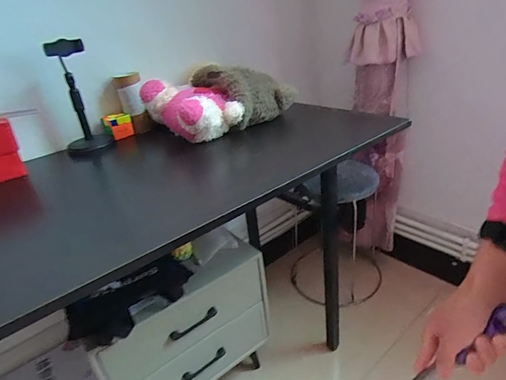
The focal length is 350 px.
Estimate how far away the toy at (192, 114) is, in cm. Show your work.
Edges: (142, 85), (229, 129)
Actual size ≈ 23.8 cm
Apparent size = √((229 - 142)² + (129 - 85)²) = 97 px
Distance from the camera = focal length · actual size / apparent size = 350 · 23.8 / 97 = 85.9 cm
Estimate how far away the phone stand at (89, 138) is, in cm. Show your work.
Edges: (58, 39), (94, 151)
Actual size ≈ 28.1 cm
Apparent size = √((94 - 58)² + (151 - 39)²) = 118 px
Distance from the camera = focal length · actual size / apparent size = 350 · 28.1 / 118 = 83.3 cm
